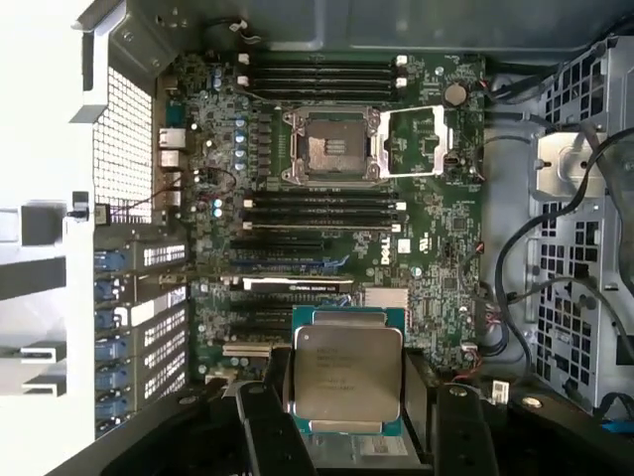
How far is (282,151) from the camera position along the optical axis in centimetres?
38.2

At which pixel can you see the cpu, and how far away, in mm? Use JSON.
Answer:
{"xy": [345, 371], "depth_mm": 156}

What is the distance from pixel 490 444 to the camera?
0.273 ft

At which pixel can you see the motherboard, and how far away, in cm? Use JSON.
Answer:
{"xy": [436, 247], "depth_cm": 38.5}

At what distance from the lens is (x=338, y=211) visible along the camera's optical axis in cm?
38.2

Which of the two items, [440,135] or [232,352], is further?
[232,352]

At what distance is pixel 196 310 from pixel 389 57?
1.018 feet

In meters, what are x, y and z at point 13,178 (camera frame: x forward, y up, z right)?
(0.409, 0.063, -0.319)

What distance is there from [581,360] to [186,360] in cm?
35.4

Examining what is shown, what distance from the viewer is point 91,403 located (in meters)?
0.238

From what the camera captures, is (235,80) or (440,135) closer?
(440,135)

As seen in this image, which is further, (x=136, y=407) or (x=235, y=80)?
(x=235, y=80)

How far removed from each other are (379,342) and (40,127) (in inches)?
17.00

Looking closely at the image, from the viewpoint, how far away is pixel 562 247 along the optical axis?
35.6 cm

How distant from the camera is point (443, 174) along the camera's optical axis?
38.2 centimetres

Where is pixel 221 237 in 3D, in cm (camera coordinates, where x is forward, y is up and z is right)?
(38.6, 0.1, -9.3)

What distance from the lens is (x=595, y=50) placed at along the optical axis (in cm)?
31.5

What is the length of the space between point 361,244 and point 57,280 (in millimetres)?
311

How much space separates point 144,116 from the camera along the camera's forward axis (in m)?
0.332
